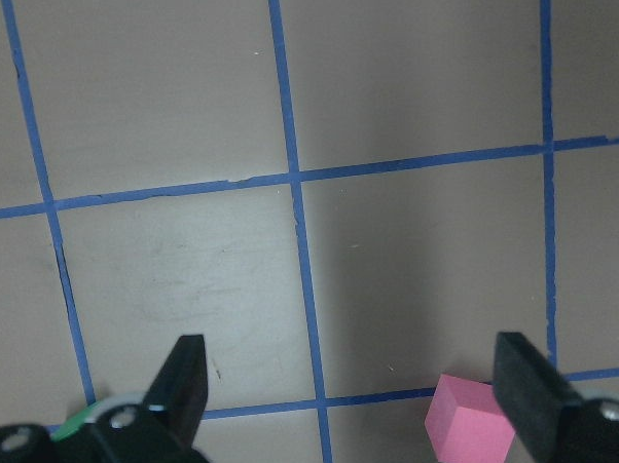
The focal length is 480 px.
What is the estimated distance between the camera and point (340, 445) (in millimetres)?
509

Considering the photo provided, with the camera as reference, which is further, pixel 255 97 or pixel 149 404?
pixel 255 97

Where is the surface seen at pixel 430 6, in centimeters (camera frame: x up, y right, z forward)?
(19.9, 10.7, 42.2)

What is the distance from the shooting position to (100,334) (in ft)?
1.600

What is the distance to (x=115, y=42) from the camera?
0.432 metres

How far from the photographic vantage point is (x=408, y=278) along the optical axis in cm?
47.2

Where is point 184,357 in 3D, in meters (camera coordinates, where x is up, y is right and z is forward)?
(-0.034, -0.033, 0.128)

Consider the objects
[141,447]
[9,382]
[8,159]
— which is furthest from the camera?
[9,382]

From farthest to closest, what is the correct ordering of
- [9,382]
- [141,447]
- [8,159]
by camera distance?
[9,382]
[8,159]
[141,447]

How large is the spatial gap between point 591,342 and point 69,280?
20.74 inches

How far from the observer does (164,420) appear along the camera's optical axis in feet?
0.357

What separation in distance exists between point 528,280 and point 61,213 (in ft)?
1.503

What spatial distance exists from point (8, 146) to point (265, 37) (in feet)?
0.856

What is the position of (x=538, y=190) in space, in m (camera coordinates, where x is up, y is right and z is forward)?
(0.039, 0.217, 0.454)

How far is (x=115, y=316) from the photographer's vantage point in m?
0.484

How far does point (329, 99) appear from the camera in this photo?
1.441 ft

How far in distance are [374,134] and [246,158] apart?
12.2 centimetres

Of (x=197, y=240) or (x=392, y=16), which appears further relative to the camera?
(x=197, y=240)

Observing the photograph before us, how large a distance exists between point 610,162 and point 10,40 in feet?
1.845

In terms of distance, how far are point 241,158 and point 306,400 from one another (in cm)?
25.6

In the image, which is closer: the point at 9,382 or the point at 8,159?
the point at 8,159

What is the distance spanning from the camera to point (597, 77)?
43.3cm

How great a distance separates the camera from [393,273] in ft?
1.547
